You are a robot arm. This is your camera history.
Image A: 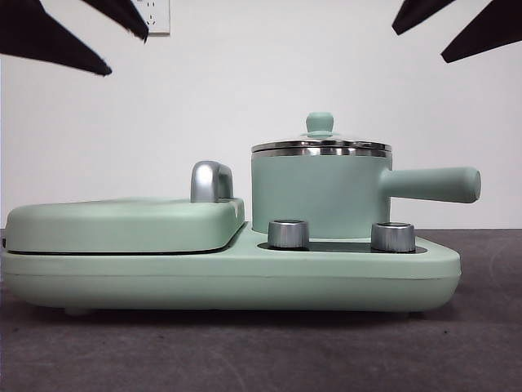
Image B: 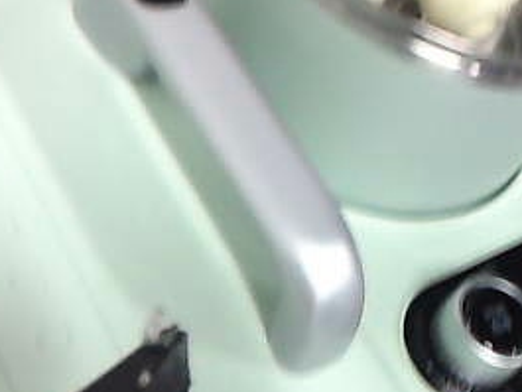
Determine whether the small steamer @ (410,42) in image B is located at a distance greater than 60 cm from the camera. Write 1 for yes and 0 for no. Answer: 0
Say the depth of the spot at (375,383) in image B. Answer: 26.5 cm.
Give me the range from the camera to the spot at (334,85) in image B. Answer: 28.4 cm.
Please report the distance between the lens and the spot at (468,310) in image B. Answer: 28.9 cm.
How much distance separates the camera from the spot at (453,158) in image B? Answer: 30.0 cm.
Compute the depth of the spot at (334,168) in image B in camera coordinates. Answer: 31.3 cm.
